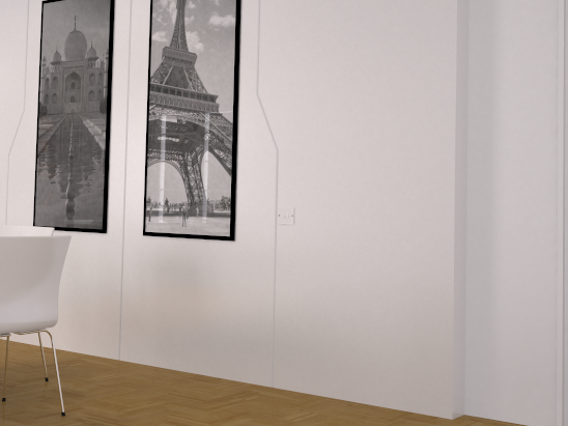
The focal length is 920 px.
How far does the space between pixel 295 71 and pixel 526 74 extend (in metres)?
1.37

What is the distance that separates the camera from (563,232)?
4.92 meters

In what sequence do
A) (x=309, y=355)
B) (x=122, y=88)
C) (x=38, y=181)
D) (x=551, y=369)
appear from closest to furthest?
(x=551, y=369) < (x=309, y=355) < (x=122, y=88) < (x=38, y=181)

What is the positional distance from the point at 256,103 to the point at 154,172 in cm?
94

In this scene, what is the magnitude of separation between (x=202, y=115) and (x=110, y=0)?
4.13 ft

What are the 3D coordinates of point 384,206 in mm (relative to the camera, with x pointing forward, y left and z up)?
(5322, -565, 39)

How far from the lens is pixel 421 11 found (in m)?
5.20

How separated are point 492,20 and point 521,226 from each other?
114 centimetres

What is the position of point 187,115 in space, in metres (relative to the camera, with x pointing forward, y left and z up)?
(6.10, 0.65, 0.65)

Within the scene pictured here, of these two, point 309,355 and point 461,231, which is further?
point 309,355

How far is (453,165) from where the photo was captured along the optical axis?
5096mm

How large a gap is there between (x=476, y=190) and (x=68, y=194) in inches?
120

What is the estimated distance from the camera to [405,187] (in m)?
5.25

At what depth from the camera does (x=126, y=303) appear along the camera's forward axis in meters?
6.41

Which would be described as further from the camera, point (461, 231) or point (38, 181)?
point (38, 181)

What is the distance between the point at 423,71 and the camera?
519 cm

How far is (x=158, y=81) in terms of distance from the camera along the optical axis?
6250 mm

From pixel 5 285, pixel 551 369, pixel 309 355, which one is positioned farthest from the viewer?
pixel 309 355

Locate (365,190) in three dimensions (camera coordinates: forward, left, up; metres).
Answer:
(5.39, -0.47, 0.13)

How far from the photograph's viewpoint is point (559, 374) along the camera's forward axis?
4925 millimetres

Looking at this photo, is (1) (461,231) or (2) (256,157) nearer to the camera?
(1) (461,231)

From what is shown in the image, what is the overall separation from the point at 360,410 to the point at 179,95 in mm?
2372

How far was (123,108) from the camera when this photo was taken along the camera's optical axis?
6.45m
